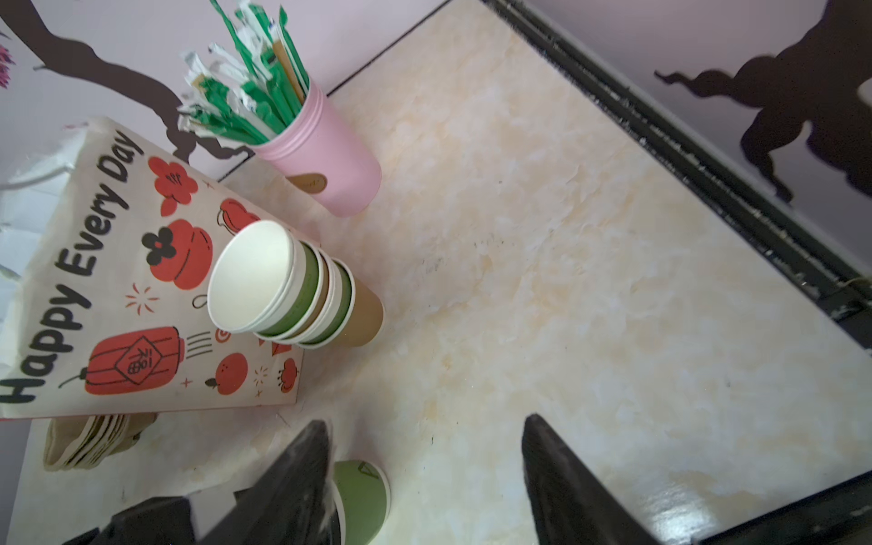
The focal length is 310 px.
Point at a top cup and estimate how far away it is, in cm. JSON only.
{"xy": [250, 279], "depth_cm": 25.6}
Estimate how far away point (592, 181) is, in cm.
33.9
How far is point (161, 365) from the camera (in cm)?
24.4
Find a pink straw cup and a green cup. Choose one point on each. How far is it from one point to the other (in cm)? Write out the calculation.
Pink straw cup: at (319, 154), depth ≈ 36.0 cm
Green cup: at (361, 492), depth ≈ 26.8 cm
Gap in the image plane ≈ 31.5 cm
Depth gap = 36.0 - 26.8 = 9.2 cm
Straight-line distance = √(gap in the image plane² + depth gap²) = √(31.5² + 9.2²) = 32.8 cm
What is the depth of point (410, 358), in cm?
35.1
